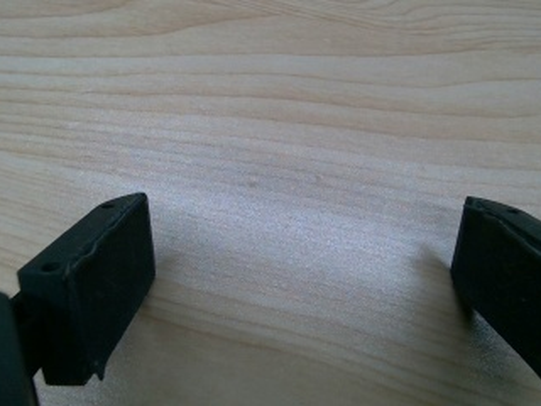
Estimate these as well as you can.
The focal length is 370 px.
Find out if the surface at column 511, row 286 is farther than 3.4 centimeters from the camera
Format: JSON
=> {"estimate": true}
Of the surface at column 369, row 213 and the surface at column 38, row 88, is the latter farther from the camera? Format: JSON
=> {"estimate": true}
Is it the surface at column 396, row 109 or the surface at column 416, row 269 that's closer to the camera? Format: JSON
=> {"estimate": "surface at column 416, row 269"}
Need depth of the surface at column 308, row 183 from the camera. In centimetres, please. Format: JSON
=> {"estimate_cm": 11.3}
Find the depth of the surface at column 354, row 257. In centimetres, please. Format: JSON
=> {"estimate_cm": 10.3}
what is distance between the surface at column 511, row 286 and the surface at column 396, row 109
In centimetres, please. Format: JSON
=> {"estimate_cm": 7.4}
